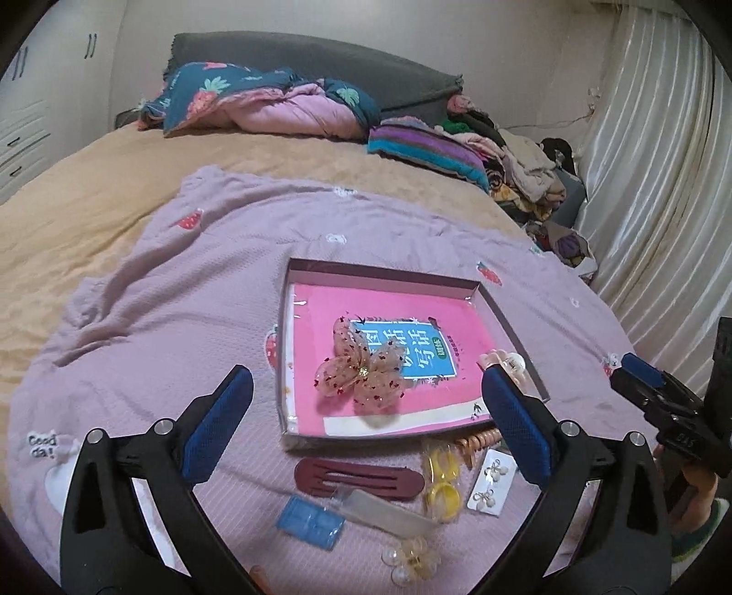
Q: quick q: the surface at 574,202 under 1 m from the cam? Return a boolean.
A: False
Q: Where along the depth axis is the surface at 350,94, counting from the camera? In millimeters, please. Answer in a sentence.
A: Looking through the camera, the surface at 350,94 is about 1029 mm away.
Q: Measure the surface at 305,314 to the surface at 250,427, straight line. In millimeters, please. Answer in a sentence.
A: The segment joining the surface at 305,314 and the surface at 250,427 has a length of 154 mm.
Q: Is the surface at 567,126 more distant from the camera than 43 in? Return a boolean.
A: True
